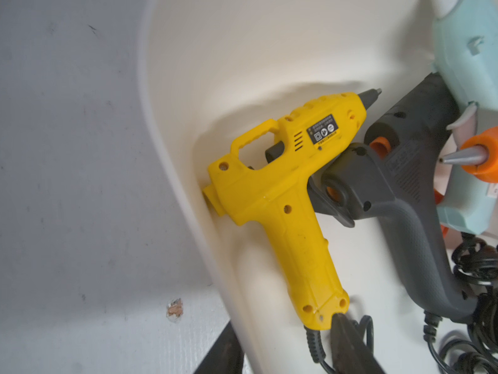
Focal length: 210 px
Q: how far from the black gun seen at x=414, y=194 are the gripper tips right now
Answer in a sentence.
A: It measures 11.2 cm.
Q: Before grasping the yellow gun seen at x=284, y=200, what lateral and vertical alignment move is needed? Tell me briefly.
A: About 0.9 cm to the right and 3.6 cm up.
Q: which way to nudge the arm for the pale blue gun seen at x=485, y=71, left or right
Tell me briefly.
A: Going by the photo, right.
Q: Estimate the vertical offset, in the gripper frame, from the end-effector axis to the pale blue gun seen at x=485, y=71. Answer in a sentence.
A: You need 9.2 cm up.
